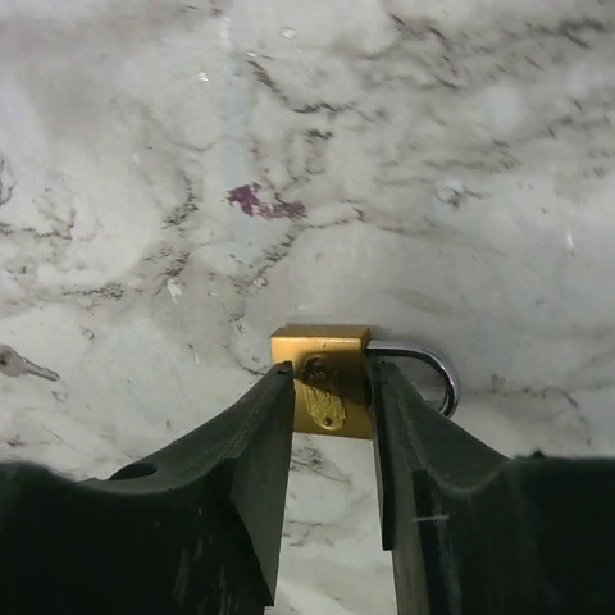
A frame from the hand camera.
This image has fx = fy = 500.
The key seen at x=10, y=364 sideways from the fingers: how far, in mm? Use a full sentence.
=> The sideways correction needed to align the end effector with the key seen at x=10, y=364 is 151 mm to the left.
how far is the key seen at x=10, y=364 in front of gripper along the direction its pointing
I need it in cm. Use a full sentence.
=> For the fingertips to be even with the key seen at x=10, y=364, the arm must advance 4.7 cm.
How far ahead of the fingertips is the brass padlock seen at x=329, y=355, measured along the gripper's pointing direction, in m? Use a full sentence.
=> Measured along the approach axis, the fingertips are short of the brass padlock seen at x=329, y=355 by 0.007 m.
